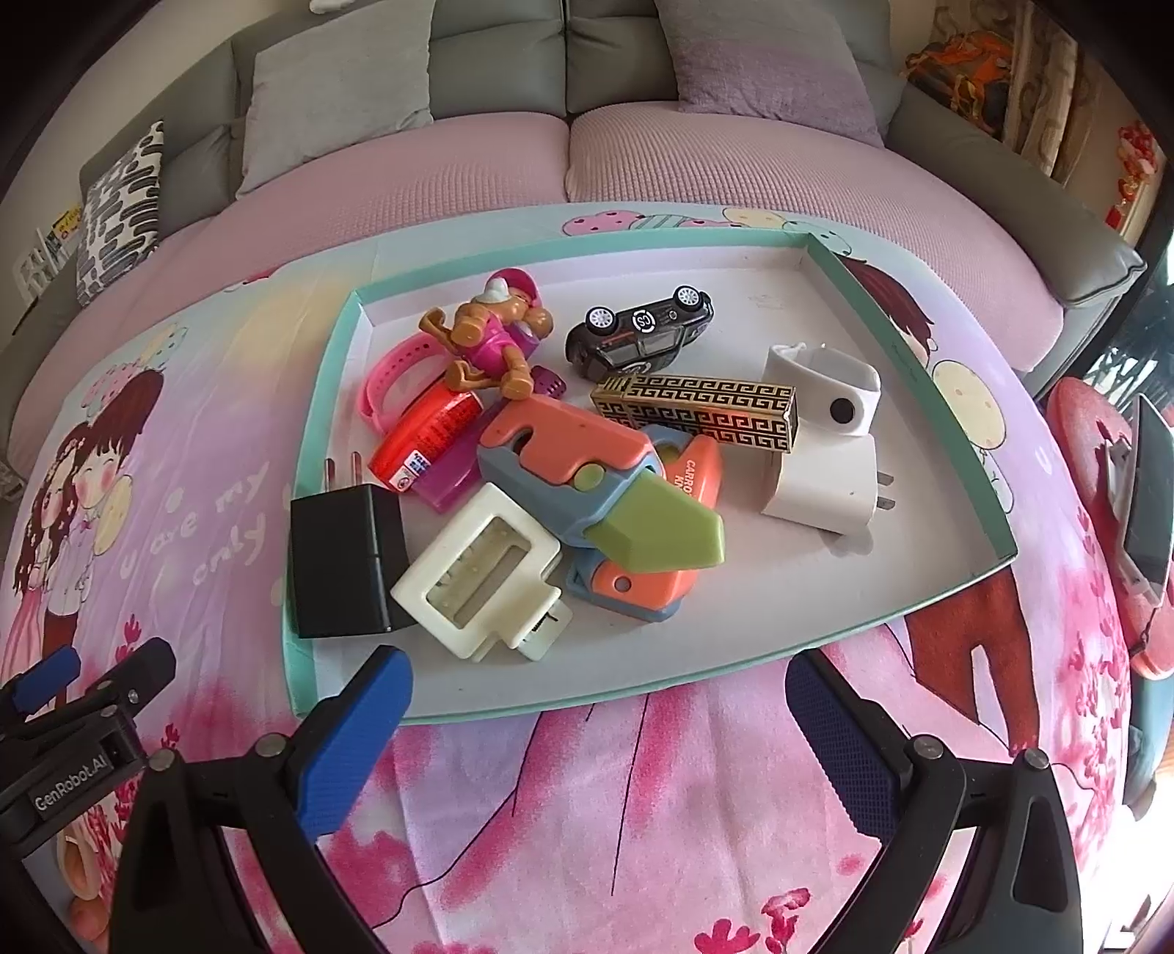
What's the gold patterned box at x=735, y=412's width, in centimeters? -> 2.1cm.
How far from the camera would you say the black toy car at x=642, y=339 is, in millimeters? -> 182mm.
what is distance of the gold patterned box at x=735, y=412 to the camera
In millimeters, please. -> 145mm.
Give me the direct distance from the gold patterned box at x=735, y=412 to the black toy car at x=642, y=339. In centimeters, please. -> 6.1cm.
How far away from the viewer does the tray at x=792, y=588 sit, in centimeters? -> 15.7cm.
